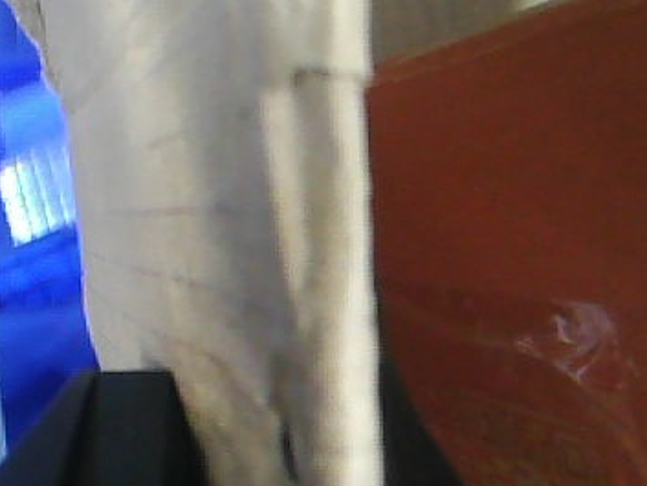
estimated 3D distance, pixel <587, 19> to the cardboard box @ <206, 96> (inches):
3.4
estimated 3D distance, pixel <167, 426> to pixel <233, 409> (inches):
0.4
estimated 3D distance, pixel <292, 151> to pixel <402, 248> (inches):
6.0
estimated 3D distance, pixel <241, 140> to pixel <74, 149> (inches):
4.4
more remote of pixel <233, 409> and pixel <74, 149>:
pixel <74, 149>
